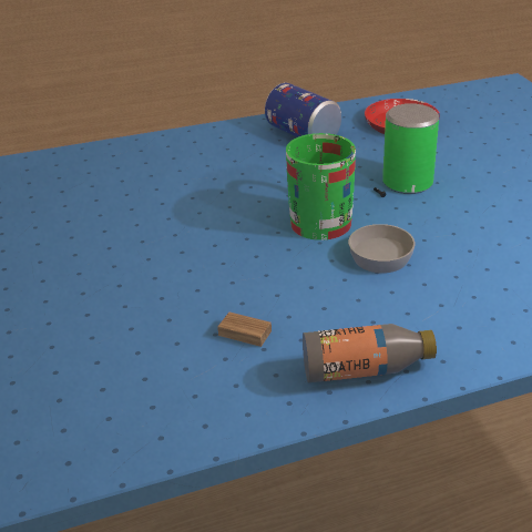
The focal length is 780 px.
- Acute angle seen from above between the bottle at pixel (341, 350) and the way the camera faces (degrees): 86 degrees
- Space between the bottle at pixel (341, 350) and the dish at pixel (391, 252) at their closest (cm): 13.6 centimeters
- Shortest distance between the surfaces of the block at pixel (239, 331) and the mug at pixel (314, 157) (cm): 18.8 centimeters
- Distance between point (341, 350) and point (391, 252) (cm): 24.4 centimeters
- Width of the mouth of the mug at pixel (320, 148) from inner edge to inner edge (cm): 8.1 centimeters
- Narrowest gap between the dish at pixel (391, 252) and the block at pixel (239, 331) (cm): 15.5 centimeters
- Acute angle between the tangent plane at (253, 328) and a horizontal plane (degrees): 1 degree
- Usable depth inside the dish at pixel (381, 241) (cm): 1.7 centimeters
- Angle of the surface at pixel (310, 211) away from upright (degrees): 2 degrees
